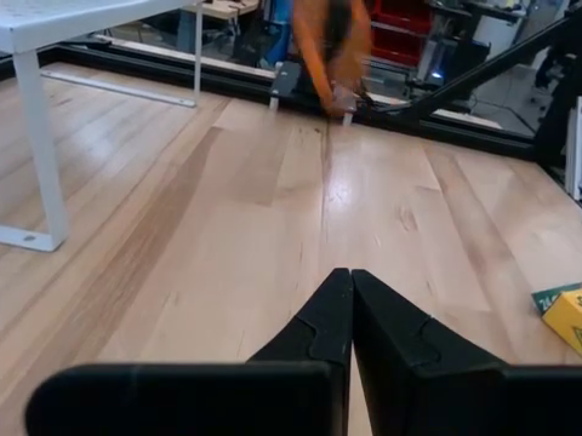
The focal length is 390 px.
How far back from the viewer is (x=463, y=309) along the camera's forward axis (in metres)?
0.28

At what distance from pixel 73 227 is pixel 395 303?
0.27 m

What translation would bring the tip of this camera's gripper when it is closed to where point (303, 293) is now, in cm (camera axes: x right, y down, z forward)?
(-0.8, 3.2, 16.1)

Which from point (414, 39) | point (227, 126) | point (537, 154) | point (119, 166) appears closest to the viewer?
point (119, 166)

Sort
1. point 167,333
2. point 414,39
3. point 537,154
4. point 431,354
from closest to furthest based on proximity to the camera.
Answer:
point 431,354 < point 167,333 < point 537,154 < point 414,39

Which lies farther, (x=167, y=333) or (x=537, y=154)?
(x=537, y=154)

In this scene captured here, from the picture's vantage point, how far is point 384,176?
0.45m

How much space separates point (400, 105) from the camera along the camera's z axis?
57.6 cm

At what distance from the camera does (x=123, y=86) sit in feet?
1.74

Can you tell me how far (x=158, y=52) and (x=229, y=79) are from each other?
13.5 cm

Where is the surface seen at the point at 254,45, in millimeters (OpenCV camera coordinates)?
(-211, -1004, 2302)

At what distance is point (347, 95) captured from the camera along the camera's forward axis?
56.4cm

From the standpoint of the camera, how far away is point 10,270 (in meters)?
0.25

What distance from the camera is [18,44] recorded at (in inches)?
7.66

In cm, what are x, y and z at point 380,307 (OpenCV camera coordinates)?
(1.8, 1.8, 8.0)

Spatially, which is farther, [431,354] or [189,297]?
[189,297]

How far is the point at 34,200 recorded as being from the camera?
30.7 centimetres

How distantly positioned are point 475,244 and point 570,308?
0.343ft

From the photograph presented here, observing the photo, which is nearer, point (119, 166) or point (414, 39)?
point (119, 166)

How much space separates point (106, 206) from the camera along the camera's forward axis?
31.5 cm

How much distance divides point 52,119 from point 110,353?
0.32 m

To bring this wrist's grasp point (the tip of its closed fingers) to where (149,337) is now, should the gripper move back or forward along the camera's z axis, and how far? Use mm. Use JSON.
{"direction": "forward", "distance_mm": 114}

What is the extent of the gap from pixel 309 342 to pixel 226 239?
0.24 meters

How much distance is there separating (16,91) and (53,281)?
0.33 m

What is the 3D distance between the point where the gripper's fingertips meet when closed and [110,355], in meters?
0.16

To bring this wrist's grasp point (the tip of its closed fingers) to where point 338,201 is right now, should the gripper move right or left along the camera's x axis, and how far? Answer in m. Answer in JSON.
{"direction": "right", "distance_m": 0.030}

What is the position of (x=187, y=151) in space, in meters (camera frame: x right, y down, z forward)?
(-0.106, -0.068, 0.413)
